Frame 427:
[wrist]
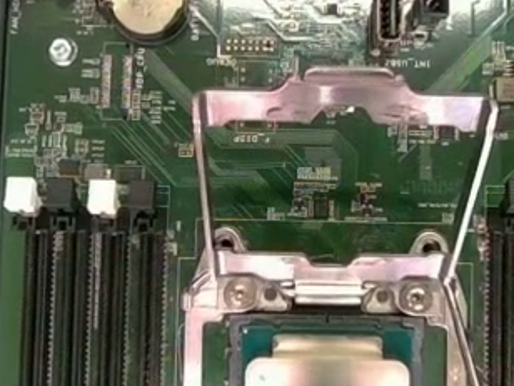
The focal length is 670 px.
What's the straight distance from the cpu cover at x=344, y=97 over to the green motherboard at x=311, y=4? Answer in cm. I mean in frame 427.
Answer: 2.9 centimetres.
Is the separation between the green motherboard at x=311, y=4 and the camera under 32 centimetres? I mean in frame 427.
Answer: Yes.
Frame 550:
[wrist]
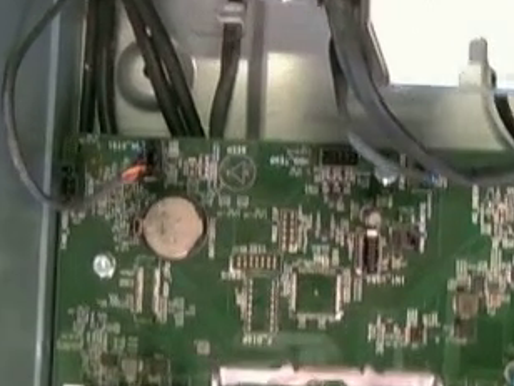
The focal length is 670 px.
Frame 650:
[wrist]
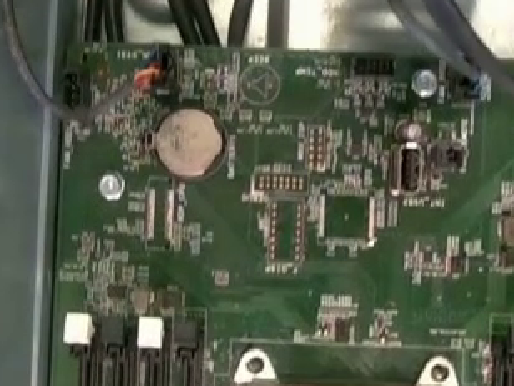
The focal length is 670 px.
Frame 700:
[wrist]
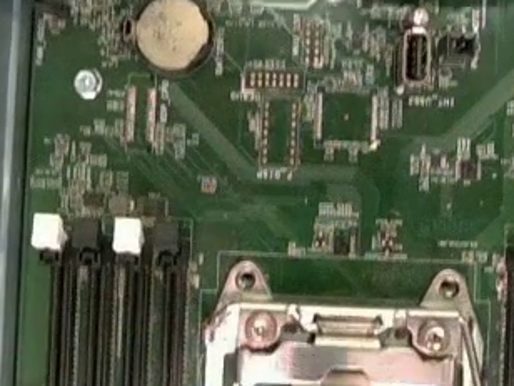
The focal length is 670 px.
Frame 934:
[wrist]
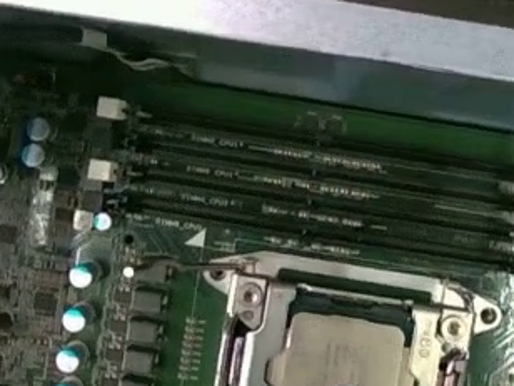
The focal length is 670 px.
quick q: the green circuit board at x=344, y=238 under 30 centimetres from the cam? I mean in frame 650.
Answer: Yes.
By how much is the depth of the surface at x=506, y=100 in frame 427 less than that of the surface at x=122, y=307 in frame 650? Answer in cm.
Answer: 2.7 centimetres.
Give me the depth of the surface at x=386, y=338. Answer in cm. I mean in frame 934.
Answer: 22.0 centimetres.
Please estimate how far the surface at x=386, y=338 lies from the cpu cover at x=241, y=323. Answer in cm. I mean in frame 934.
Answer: 4.9 centimetres.
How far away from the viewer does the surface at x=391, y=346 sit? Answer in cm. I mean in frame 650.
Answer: 20.2 centimetres.
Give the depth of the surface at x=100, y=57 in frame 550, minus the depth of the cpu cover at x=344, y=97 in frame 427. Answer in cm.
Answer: 6.5 centimetres.
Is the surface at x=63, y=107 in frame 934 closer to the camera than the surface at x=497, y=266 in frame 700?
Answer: No.
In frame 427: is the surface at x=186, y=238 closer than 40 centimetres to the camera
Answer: Yes.
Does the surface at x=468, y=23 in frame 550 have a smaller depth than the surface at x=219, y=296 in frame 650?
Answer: Yes.
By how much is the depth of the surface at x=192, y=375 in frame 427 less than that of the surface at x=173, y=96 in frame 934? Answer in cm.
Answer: 4.9 centimetres.
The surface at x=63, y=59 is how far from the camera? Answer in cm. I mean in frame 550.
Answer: 22.8 centimetres.
